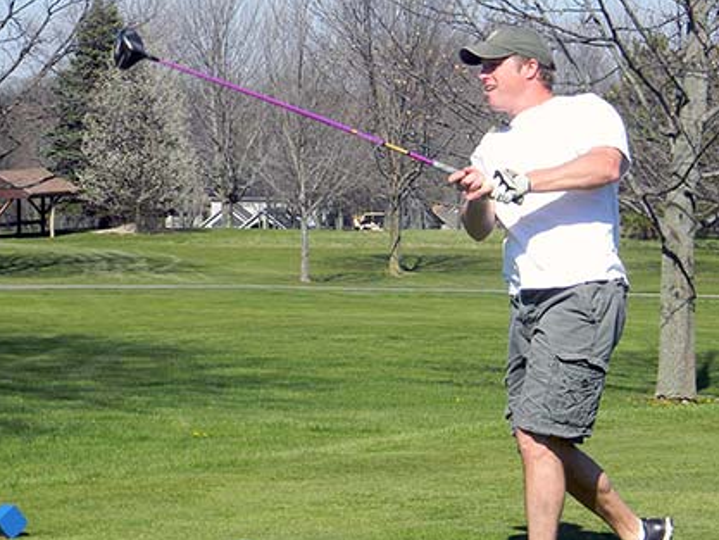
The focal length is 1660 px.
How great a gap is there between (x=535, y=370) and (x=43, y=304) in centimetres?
3361

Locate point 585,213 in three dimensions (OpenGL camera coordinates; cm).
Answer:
(85, 21, -625)

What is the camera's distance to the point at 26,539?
26.8ft

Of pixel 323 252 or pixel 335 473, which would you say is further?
pixel 323 252

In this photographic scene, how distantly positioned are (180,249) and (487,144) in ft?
228

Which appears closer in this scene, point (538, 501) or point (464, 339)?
point (538, 501)

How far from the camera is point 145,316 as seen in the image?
34983 millimetres

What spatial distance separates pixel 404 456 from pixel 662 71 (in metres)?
8.00

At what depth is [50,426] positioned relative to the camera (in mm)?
16938

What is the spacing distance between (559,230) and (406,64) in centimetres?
1565

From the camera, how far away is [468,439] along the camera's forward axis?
13.6m

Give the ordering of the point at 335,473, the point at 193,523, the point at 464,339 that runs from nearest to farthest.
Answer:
1. the point at 193,523
2. the point at 335,473
3. the point at 464,339

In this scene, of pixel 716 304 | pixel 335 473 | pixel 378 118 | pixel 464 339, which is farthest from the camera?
pixel 378 118

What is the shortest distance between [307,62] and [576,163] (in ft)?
177

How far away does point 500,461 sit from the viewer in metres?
11.5

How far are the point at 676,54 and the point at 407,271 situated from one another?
46070mm

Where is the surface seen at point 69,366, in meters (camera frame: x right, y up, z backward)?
(-4.08, -1.36, -23.34)

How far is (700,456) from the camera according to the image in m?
11.3

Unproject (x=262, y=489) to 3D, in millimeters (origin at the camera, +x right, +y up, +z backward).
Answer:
(-583, -1322, -9988)

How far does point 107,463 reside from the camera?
47.0ft

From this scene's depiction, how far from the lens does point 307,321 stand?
34096mm

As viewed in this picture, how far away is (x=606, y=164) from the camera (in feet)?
19.9

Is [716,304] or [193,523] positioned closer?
[193,523]
